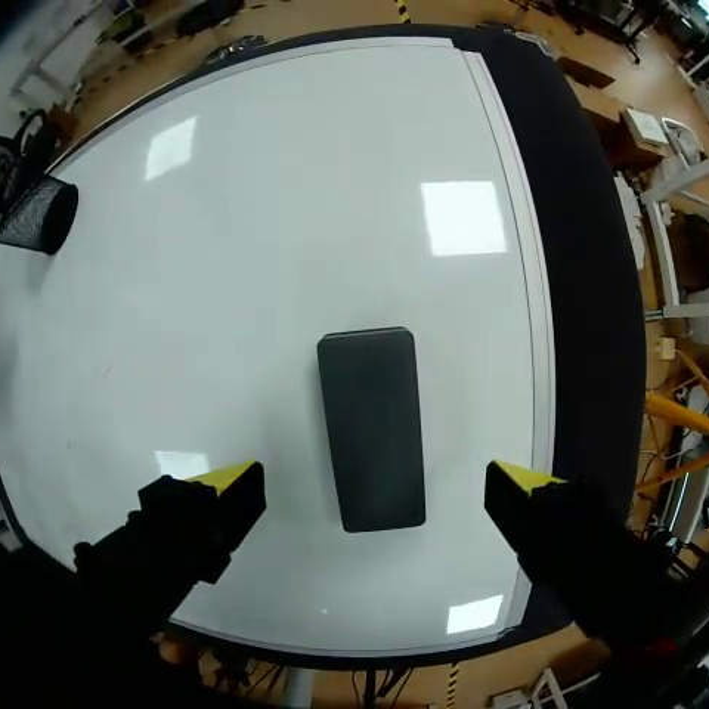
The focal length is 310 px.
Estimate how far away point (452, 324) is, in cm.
18.2
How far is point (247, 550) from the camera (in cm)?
19.9
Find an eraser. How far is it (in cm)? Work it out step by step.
Pixel: (372, 429)
Opposite edges: (328, 434), (420, 425)
Span in the image = sqrt((420 - 328)^2 + (434 - 425)^2) = 92 px
Real span: about 4.6 cm
Distance from the camera = focal length * real span / span in the image = 310 * 4.6 / 92 = 15.5 cm
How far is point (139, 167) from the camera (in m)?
0.18
